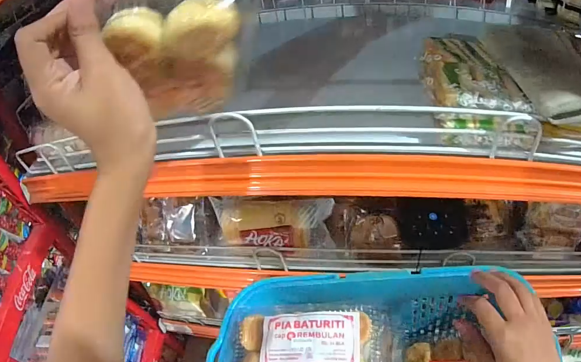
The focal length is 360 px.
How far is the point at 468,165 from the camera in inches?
11.18

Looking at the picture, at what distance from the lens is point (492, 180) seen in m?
0.291

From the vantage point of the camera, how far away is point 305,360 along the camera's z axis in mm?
324

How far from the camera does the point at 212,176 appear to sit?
33.0 cm

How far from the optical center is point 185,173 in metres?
0.332

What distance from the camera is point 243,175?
326mm

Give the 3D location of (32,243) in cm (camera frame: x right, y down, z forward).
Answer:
(-39.9, 7.7, 44.1)

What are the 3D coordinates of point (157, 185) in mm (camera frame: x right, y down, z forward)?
(-132, 2, 342)

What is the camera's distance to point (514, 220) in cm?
41.0

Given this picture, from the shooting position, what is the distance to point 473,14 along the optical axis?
1.726 feet

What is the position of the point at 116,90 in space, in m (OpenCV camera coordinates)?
(-0.096, -0.053, 0.179)

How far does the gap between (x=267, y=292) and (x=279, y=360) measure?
4.22 inches

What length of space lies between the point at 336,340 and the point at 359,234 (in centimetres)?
13.9

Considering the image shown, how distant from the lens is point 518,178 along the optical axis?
0.926ft

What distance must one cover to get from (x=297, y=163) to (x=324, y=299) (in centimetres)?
19.2
